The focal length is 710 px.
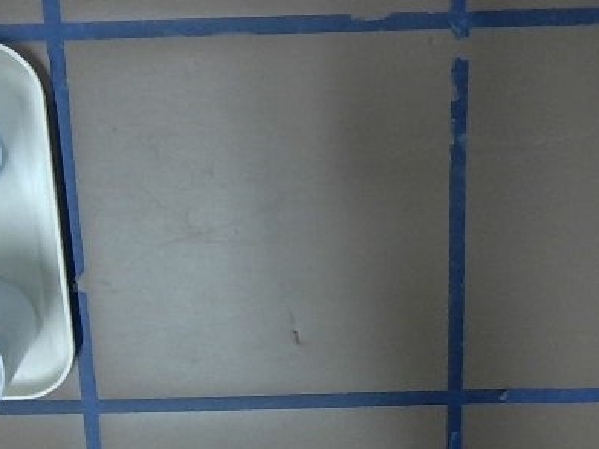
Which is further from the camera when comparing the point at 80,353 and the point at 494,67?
the point at 80,353

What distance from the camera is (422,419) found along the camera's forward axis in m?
0.470

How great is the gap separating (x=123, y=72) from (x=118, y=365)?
0.615 ft

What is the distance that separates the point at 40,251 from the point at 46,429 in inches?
4.87

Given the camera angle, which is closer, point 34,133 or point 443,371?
point 34,133

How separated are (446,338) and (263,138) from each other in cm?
17.4

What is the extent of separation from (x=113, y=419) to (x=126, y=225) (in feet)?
0.434

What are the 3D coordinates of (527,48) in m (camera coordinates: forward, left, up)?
(0.425, -0.135, 0.104)

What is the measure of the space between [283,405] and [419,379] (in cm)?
9.1

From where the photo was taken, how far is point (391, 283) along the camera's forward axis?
0.452m

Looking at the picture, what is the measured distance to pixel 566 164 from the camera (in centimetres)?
43.9

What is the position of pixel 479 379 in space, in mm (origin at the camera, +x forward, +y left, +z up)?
(466, -117, -102)

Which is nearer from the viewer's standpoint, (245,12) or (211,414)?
(245,12)

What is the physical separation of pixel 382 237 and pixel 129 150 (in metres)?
0.166

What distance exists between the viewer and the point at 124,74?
1.388ft

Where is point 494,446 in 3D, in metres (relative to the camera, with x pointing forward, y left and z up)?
(0.475, -0.130, -0.149)

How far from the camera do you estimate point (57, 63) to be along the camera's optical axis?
422 millimetres

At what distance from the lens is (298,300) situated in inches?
17.82

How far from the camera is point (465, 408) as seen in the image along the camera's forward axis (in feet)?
1.541

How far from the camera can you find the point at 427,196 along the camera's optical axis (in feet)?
1.447

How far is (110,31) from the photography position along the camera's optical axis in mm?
418
